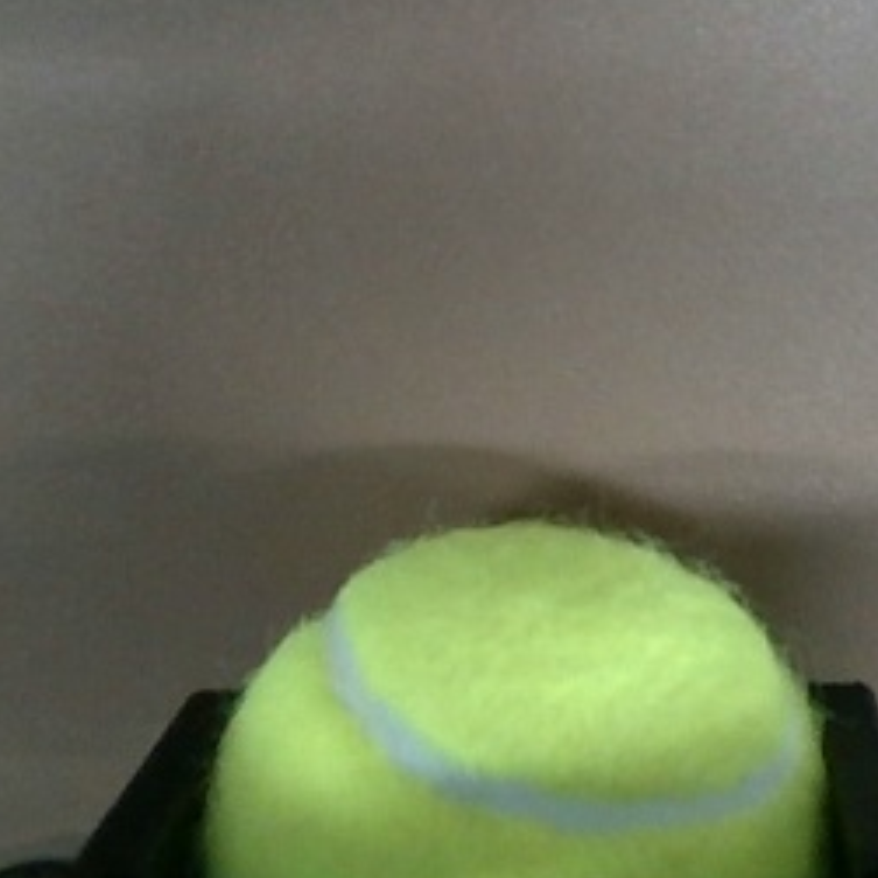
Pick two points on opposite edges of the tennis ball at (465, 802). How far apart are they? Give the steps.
True size ~ 5.6 cm
Edges: (208, 802), (820, 802)
Apparent size = 820 - 208 = 612 px
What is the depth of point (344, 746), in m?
0.116
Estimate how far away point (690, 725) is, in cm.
12.1
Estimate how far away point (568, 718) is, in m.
0.117
